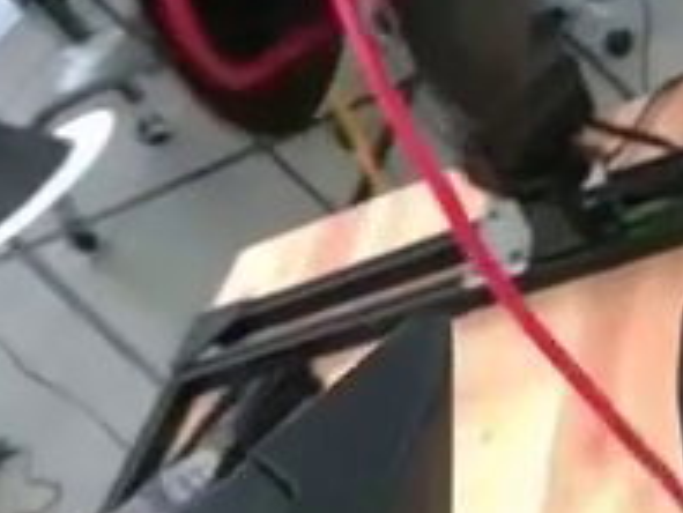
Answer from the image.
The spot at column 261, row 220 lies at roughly 3.136 m from the camera.
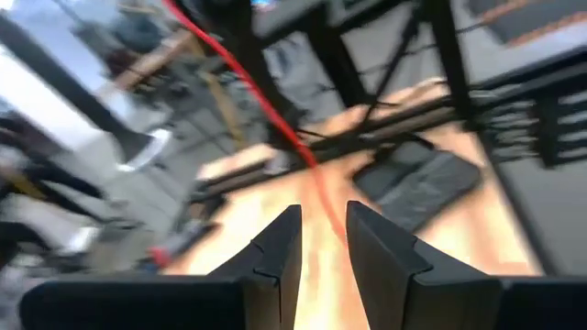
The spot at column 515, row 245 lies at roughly 0.372 m from the camera.
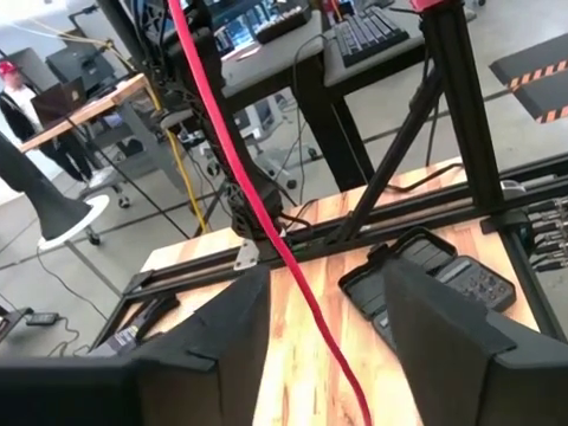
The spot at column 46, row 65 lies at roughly 3.516 m from the camera.
